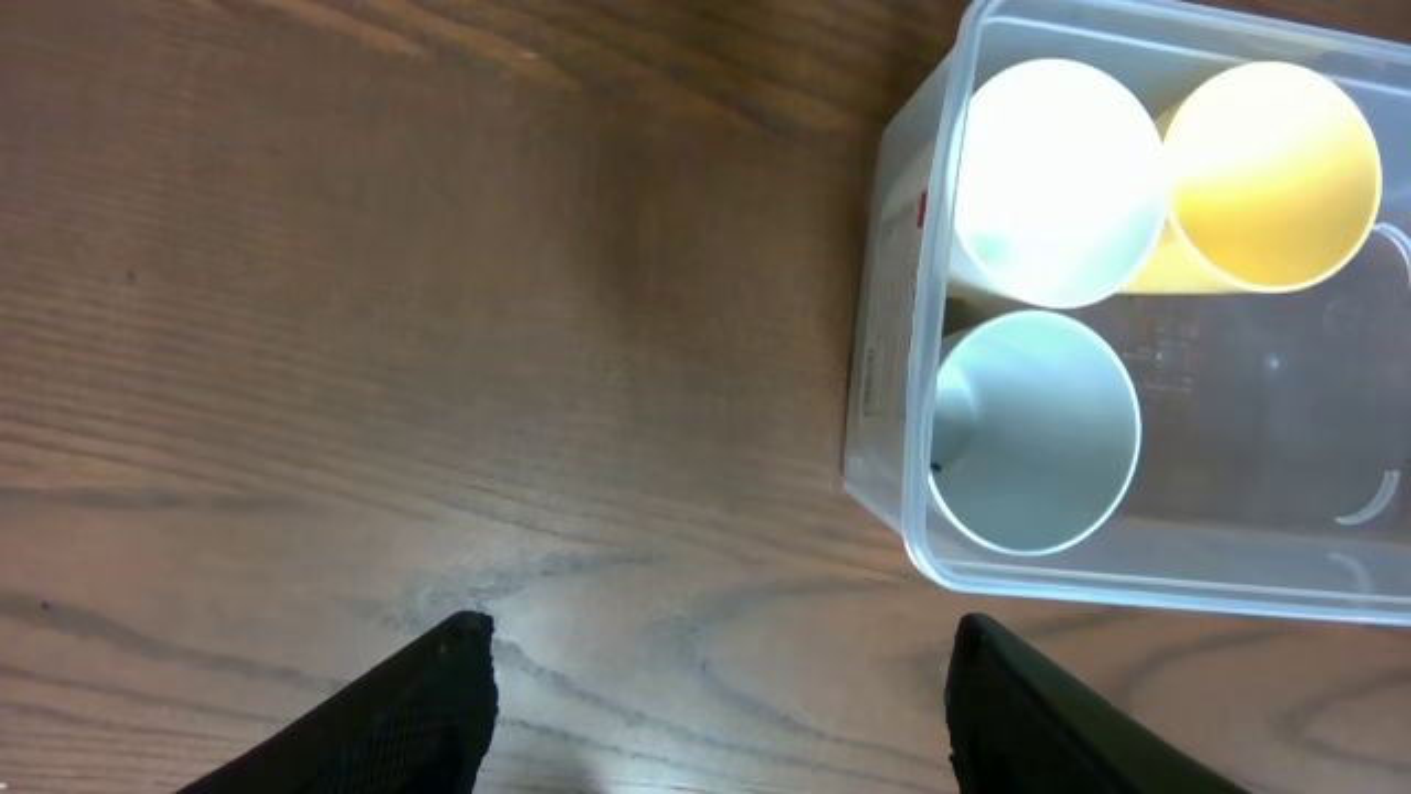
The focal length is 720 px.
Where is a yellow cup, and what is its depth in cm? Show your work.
Pixel: (1271, 144)
Edges: (1253, 62), (1253, 292)
Span in pixels = 292 - 62 = 230 px
Actual span ~ 7.4 cm
Depth = focal length * actual span / span in pixels = 720 * 7.4 / 230 = 23.2 cm
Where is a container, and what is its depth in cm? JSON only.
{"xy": [1257, 528], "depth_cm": 33.7}
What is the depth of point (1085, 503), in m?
0.234
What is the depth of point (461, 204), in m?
0.282
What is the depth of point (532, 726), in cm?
29.3
